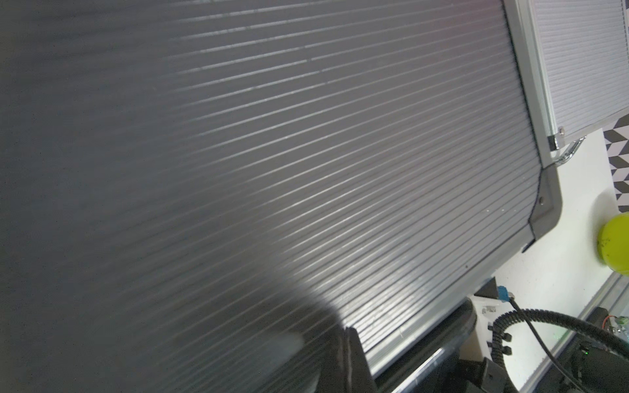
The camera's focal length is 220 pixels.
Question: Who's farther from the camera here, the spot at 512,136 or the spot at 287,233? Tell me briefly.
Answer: the spot at 512,136

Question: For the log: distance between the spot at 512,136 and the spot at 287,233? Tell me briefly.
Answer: roughly 15.4cm

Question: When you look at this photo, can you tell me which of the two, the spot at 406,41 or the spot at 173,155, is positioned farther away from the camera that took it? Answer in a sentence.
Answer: The spot at 406,41 is more distant.

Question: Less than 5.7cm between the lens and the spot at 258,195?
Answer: no

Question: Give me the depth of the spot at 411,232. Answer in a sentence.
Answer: Its depth is about 11.3cm.

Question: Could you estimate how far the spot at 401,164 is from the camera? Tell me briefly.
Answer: Somewhere near 10.6cm.

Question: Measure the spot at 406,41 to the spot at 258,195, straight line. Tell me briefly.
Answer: approx 9.4cm

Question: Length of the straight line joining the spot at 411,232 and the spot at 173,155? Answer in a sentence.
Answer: It comes to 10.7cm.

